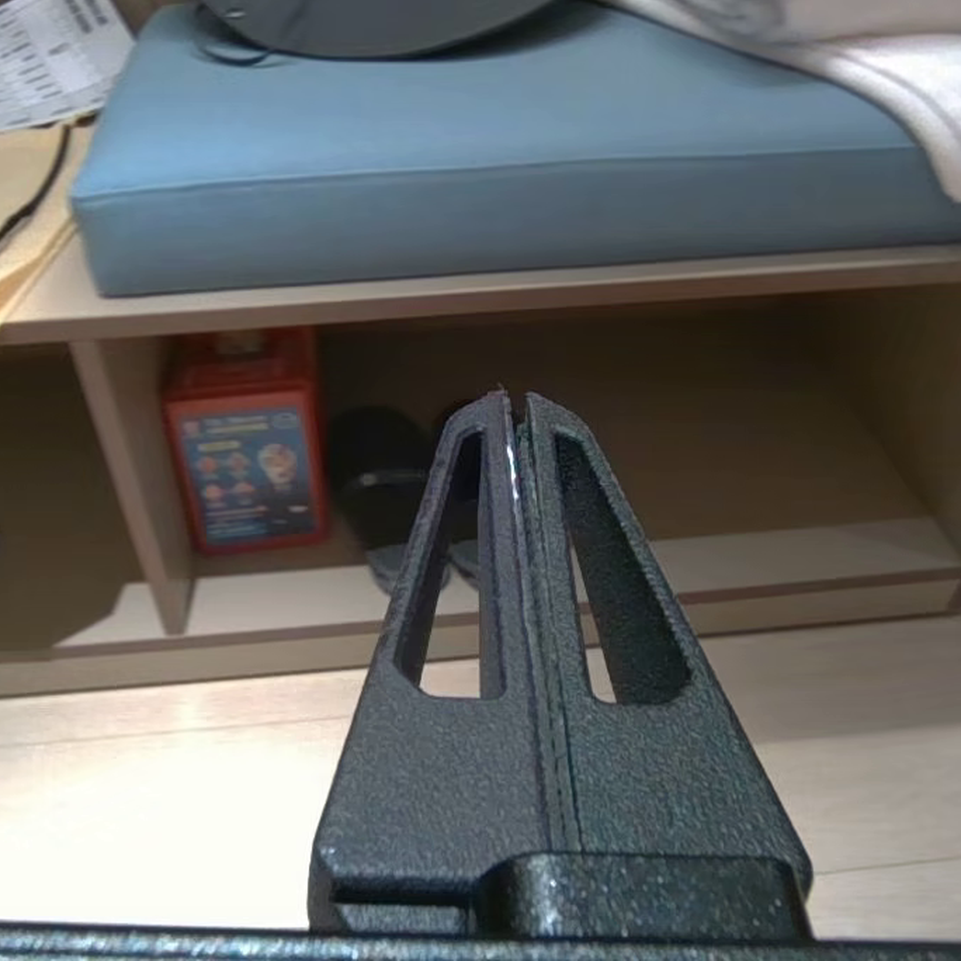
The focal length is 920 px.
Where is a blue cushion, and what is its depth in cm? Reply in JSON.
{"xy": [583, 144], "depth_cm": 64.2}
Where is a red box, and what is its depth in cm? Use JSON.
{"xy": [240, 394], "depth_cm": 83.8}
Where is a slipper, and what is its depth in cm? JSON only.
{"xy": [378, 446], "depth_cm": 101.4}
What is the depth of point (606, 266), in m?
0.682
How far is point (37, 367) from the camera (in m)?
1.185
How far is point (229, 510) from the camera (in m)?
0.910
